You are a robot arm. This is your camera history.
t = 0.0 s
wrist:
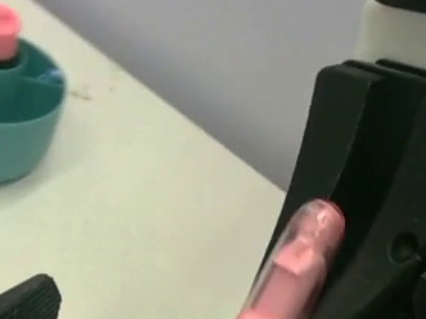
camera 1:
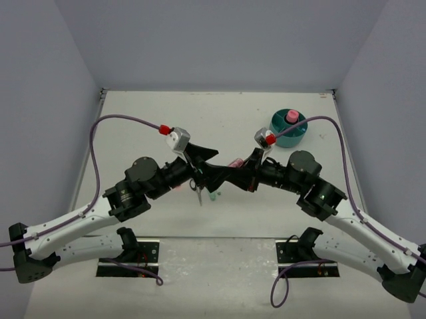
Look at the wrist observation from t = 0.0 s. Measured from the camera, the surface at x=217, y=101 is 84 centimetres away.
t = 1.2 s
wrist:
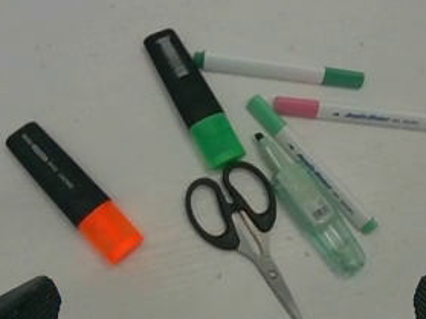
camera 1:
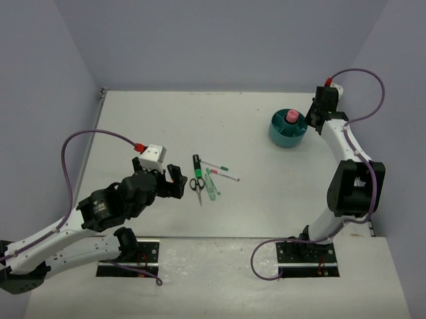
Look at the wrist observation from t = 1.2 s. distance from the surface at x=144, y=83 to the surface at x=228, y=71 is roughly 6 centimetres
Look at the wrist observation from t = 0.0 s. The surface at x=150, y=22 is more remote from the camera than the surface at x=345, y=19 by 14 centimetres.
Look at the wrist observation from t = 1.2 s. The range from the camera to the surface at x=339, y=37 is 45 centimetres.
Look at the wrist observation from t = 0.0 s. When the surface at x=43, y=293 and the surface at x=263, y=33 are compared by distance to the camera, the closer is the surface at x=43, y=293.
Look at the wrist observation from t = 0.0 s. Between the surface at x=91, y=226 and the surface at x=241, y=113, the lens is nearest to the surface at x=91, y=226.
